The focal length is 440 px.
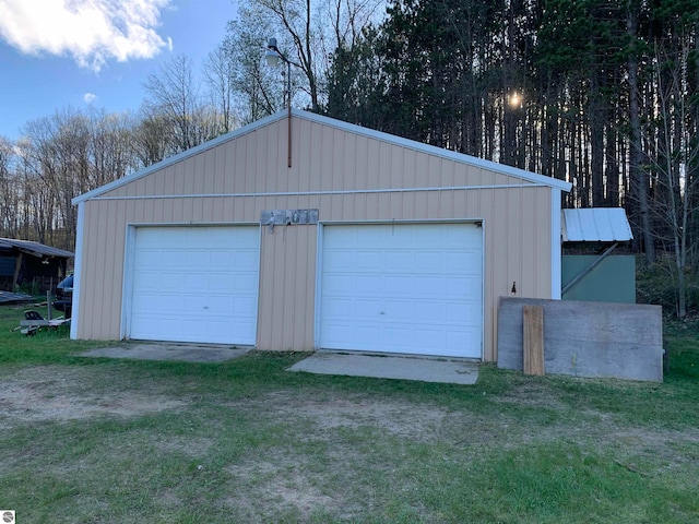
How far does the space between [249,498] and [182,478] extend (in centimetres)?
55

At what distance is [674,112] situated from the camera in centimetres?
1113

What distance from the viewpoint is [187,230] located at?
8.34m

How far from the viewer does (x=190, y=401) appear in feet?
15.6

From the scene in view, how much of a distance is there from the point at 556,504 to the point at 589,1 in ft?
45.2

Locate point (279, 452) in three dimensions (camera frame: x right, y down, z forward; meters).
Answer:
(-0.54, 1.47, 3.39)

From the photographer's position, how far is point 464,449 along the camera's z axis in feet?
11.3

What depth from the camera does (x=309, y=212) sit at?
764 centimetres

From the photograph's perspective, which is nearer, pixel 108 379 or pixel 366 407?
pixel 366 407

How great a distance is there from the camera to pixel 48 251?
1952 cm

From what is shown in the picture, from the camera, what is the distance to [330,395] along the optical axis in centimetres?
504

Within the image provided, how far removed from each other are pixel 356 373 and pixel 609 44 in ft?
41.5

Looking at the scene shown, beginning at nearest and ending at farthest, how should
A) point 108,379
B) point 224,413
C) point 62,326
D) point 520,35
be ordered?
point 224,413 < point 108,379 < point 62,326 < point 520,35

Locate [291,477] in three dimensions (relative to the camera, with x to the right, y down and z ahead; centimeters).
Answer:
(-40, 146, 298)

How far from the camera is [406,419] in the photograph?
13.8 ft

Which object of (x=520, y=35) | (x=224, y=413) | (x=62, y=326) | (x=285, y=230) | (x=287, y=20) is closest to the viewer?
(x=224, y=413)

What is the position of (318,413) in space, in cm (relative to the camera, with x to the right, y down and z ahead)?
(-31, 152, 440)

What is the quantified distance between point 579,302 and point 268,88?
16.1m

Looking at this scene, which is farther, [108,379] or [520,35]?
[520,35]

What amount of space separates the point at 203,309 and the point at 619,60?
1285 centimetres

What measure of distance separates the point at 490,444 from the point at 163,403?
333cm

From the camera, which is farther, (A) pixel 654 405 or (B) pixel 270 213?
(B) pixel 270 213

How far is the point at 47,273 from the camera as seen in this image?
20516 millimetres
